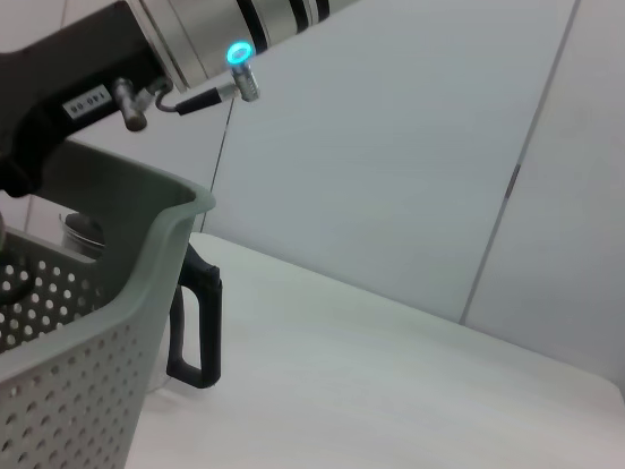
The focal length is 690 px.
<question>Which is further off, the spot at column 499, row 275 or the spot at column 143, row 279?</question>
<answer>The spot at column 499, row 275 is deeper.</answer>
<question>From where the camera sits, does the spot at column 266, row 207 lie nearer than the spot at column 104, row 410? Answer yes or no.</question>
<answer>no</answer>
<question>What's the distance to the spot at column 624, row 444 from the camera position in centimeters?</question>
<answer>Close to 69.1 cm.</answer>
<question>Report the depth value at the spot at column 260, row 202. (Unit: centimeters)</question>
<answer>About 97.7 cm.</answer>
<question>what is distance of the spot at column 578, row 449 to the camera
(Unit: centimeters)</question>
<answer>Looks like 65.1 cm.</answer>
